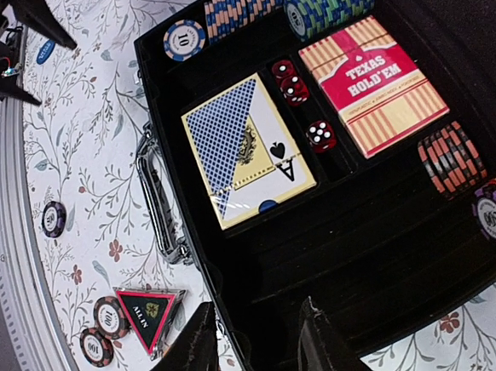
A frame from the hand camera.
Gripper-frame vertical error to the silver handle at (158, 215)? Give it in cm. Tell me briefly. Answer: Go 3.9 centimeters down.
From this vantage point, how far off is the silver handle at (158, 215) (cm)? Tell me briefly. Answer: Maybe 21.3 centimeters.
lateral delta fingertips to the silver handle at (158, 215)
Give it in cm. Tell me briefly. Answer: About 7.3 centimeters left.
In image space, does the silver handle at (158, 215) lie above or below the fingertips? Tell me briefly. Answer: The silver handle at (158, 215) appears above the fingertips in the photo.
